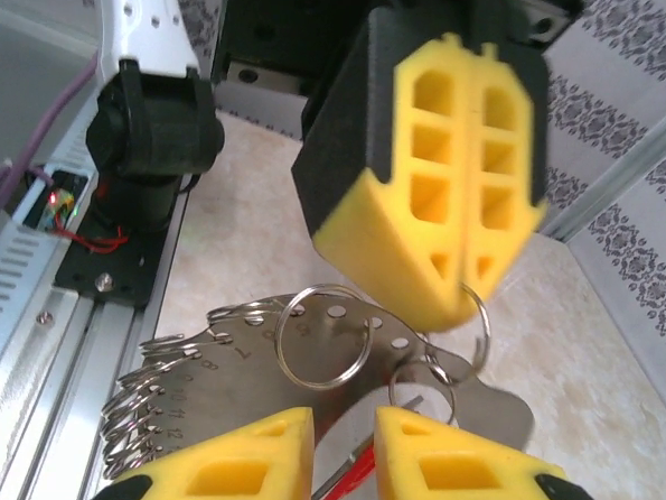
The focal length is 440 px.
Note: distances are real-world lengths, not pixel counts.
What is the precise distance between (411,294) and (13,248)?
1.193 feet

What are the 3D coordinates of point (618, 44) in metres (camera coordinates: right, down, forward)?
(0.433, -0.311, 0.658)

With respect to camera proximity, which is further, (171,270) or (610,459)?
(610,459)

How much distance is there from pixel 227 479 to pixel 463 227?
0.226 ft

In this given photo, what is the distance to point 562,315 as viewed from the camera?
663 mm

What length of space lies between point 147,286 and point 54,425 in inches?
4.91

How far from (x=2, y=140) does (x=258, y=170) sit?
0.257m

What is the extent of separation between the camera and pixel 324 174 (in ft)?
0.365

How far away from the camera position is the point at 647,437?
0.553 metres

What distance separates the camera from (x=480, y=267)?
10.2 cm

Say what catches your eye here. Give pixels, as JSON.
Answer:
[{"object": "red-headed key", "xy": [345, 488]}, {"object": "keyring", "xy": [324, 338]}]

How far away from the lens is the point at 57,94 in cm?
48.6

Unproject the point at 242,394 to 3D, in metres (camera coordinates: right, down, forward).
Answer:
(-0.023, 0.037, 0.112)

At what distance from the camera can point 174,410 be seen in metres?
0.114

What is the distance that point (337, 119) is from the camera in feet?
0.345

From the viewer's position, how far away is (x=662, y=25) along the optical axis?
0.642 m

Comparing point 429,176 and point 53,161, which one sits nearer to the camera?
point 429,176

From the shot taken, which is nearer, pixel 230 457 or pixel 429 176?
pixel 230 457
